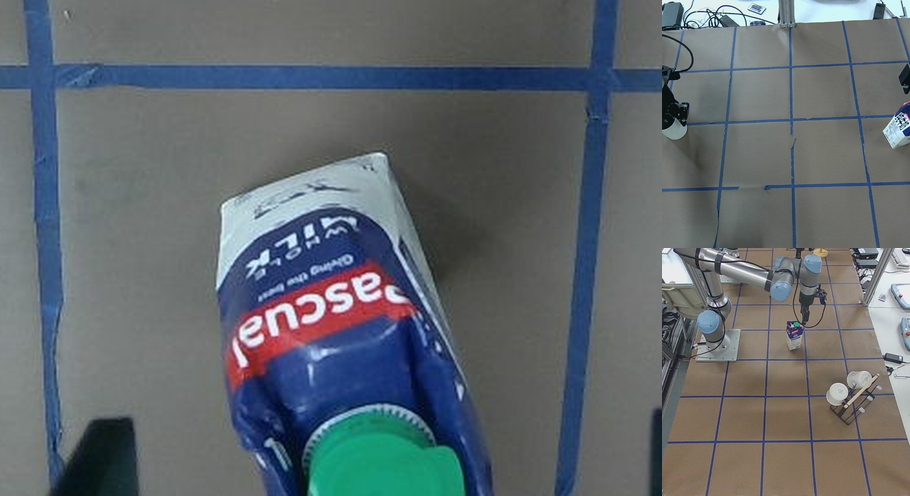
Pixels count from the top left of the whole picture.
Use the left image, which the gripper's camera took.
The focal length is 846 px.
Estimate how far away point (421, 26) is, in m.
0.357
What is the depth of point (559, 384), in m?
0.396
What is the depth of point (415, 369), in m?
0.198
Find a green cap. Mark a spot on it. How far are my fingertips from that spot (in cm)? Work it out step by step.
Where the fingertips would meet: pixel (387, 431), depth: about 16.0 cm
Green cap: pixel (377, 491), depth: about 18.7 cm
Forward = object depth - fingertip depth = 18.7 - 16.0 = 2.7 cm
Right of the fingertips: about 0.0 cm
Down from the fingertips: about 2.3 cm
Straight-line distance = sqrt(forward^2 + right^2 + down^2) = sqrt(2.7^2 + 0.0^2 + 2.3^2) = 3.5 cm
